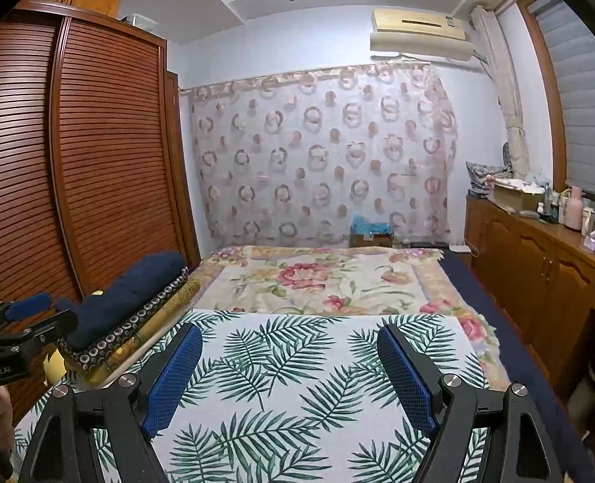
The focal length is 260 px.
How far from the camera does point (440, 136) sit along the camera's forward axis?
5.702ft

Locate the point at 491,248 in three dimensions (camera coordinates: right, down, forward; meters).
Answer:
(1.349, 0.018, 1.494)

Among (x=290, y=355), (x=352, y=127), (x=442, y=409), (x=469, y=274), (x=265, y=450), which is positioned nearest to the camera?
(x=442, y=409)

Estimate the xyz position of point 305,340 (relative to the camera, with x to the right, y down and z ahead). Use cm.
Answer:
(1.4, 15.6, 40.5)

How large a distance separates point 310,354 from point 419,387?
0.32 m

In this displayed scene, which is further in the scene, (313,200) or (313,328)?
(313,200)

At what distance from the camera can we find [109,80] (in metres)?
0.72

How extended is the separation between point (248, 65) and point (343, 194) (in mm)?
1342

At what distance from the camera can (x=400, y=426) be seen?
0.755 feet

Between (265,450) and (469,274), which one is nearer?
(265,450)

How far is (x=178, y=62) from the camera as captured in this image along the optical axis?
6.148 feet

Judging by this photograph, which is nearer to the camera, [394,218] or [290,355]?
[290,355]

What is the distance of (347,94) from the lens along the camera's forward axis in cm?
179.3

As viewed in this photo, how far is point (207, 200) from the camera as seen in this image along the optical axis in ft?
7.30

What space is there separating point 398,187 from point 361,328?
1.75 meters

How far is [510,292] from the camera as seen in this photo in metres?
1.23

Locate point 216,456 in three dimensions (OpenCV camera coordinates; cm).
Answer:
(-8.7, 23.1, 20.8)

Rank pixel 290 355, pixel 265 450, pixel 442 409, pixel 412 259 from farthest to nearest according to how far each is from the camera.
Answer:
pixel 412 259 > pixel 290 355 > pixel 265 450 > pixel 442 409

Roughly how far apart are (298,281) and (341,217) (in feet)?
3.37

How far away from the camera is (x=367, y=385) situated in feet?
0.98

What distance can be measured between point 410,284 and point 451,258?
0.42 m

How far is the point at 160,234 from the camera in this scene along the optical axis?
3.792 ft

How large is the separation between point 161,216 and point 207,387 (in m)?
1.05
